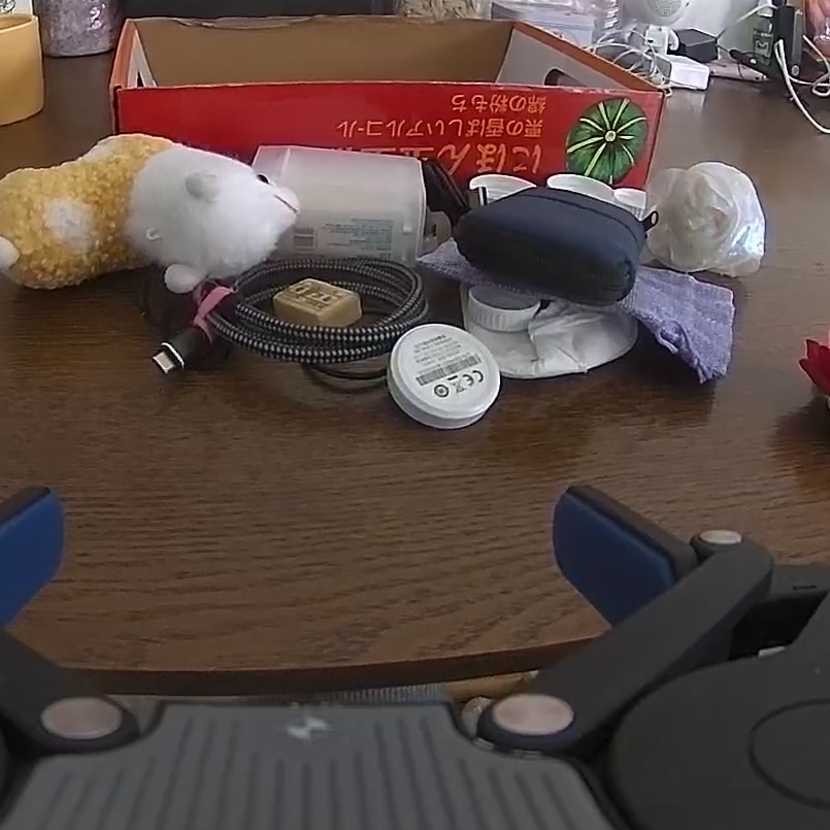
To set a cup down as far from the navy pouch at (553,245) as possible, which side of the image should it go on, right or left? left
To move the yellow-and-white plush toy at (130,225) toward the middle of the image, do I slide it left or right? right
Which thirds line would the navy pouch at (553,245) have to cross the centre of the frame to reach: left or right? left
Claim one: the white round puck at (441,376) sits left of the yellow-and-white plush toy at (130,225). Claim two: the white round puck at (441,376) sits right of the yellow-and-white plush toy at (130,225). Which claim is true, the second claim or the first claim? the second claim
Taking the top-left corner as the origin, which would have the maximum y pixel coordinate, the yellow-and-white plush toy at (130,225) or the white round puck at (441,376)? the white round puck
